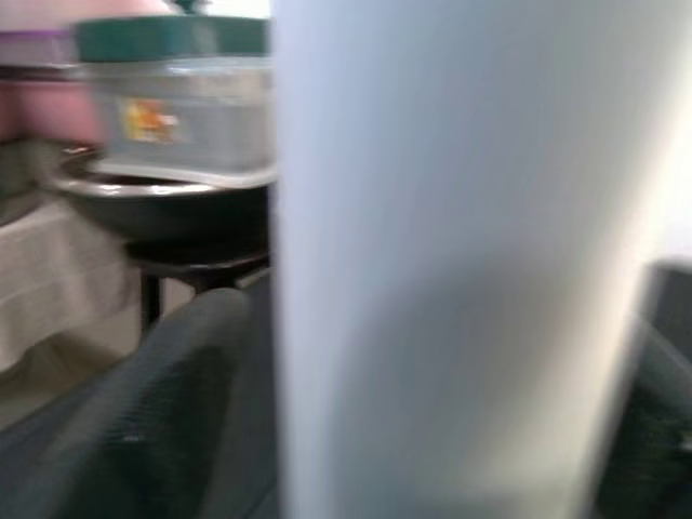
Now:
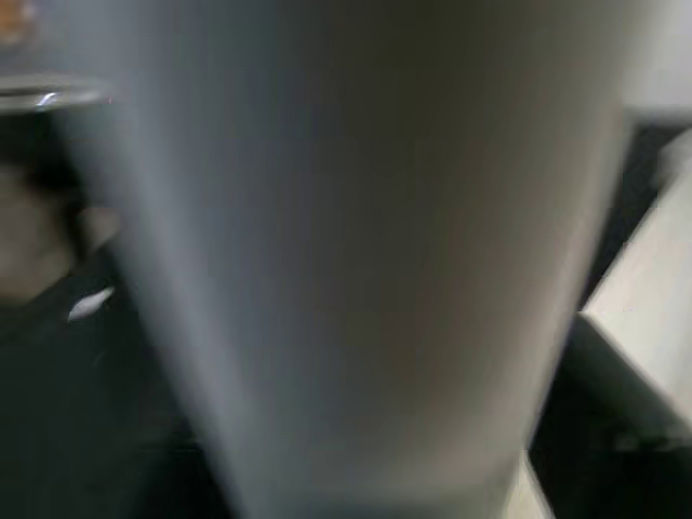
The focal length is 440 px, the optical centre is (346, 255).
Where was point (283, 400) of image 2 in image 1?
out of view
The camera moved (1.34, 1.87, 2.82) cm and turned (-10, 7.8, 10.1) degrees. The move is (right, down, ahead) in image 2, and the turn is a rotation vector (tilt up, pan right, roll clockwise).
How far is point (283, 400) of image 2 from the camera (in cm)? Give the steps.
In image 1: out of view, so can't triangulate
Depth by eye ≈ 7.7 cm
